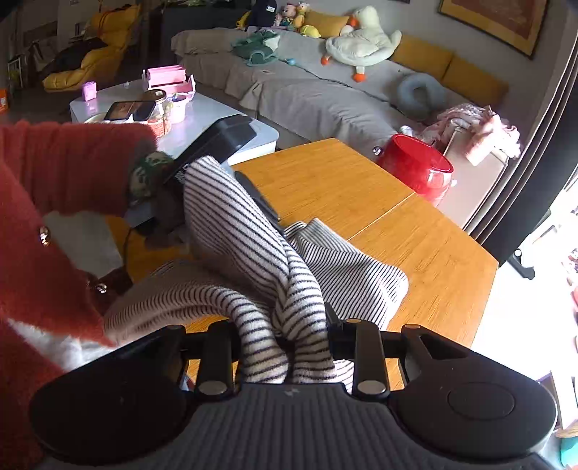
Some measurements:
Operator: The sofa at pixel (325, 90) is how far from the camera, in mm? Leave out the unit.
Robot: 1348
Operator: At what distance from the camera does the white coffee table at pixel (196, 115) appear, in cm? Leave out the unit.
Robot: 94.0
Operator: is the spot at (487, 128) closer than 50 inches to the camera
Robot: Yes
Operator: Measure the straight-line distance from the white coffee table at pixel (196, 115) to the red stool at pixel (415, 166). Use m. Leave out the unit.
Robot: 0.830
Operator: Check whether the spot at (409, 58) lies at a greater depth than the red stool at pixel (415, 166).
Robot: Yes
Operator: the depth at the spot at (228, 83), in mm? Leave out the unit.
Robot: 1553
